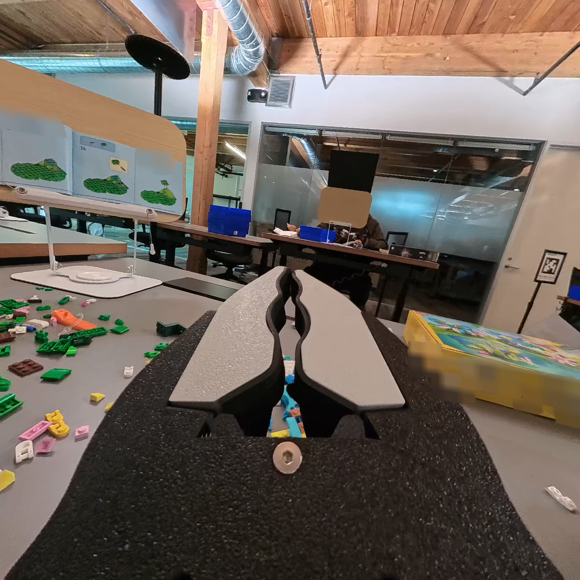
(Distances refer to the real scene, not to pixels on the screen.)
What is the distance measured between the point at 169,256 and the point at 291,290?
8.748ft

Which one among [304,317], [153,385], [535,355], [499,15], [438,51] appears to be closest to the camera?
[153,385]

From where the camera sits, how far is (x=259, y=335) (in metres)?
0.084

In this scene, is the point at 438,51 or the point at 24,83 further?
the point at 438,51

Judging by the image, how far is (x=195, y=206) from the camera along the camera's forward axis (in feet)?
9.489

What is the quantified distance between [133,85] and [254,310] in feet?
18.794

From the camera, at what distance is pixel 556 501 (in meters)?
0.205

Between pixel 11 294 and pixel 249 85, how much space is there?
4510mm

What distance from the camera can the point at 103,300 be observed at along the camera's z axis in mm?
440

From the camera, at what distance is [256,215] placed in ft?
13.552

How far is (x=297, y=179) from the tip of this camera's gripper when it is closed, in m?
4.091

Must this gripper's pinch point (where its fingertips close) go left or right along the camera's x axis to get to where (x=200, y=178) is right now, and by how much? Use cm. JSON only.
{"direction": "left", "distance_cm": 103.6}

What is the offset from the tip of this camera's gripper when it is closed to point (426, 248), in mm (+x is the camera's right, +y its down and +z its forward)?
(1988, -594, 3398)

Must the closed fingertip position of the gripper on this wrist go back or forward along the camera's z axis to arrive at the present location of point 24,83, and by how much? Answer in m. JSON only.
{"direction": "forward", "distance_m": 0.281}

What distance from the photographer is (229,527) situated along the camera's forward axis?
0.041 meters

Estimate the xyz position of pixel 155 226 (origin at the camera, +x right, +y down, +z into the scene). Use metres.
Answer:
(-1.120, -0.532, 2.025)

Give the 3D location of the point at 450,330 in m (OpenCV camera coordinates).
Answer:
(0.270, 0.068, 0.410)

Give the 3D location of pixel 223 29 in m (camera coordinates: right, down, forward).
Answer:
(-0.688, -2.702, 2.524)

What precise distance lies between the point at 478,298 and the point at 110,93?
22.143ft

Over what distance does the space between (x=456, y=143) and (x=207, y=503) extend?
4357 millimetres

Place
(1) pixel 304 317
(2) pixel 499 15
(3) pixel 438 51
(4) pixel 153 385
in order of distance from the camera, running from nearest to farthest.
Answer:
1. (4) pixel 153 385
2. (1) pixel 304 317
3. (2) pixel 499 15
4. (3) pixel 438 51

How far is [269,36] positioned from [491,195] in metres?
3.735

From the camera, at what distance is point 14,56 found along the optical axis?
12.456 feet

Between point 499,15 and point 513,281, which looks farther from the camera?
point 513,281

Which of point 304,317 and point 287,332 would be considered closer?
point 304,317

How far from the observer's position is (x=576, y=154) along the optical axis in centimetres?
289.9

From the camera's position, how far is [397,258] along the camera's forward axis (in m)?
1.563
